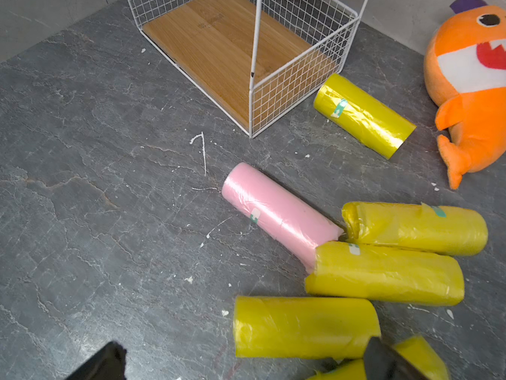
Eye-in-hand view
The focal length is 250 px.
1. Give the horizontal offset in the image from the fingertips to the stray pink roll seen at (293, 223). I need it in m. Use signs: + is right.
0.04
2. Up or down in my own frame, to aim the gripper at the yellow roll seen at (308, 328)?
down
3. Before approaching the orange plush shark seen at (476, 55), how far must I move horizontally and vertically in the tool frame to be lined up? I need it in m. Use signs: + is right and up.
0.27, 0.11
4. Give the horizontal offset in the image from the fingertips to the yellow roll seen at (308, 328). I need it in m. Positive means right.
0.05
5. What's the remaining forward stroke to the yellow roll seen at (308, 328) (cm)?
10
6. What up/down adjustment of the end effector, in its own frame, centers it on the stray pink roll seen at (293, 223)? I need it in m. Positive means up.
-0.04
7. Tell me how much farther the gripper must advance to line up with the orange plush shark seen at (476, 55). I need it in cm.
30
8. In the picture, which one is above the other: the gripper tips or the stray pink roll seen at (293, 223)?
the stray pink roll seen at (293, 223)
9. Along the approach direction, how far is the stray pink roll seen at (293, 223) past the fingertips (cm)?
17
